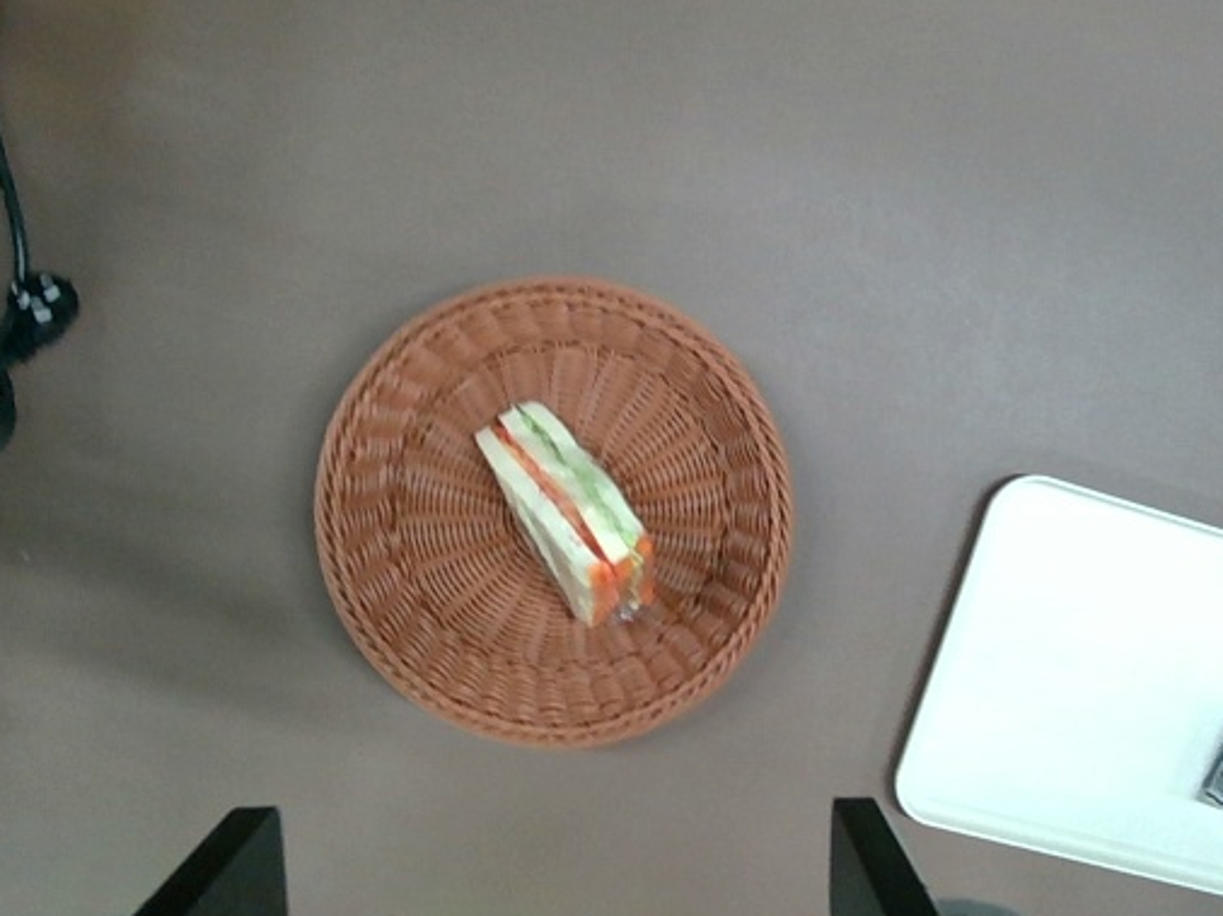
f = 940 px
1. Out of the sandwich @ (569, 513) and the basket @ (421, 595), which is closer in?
the sandwich
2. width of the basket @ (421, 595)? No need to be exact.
~29 cm
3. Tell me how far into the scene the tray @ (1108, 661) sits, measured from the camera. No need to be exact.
~68 cm
